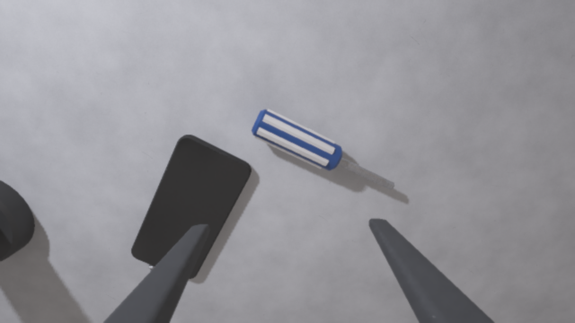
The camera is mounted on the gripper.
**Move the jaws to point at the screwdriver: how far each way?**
0.7 inches right, 0.1 inches up

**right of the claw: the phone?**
no

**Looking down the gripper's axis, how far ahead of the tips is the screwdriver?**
4.5 inches

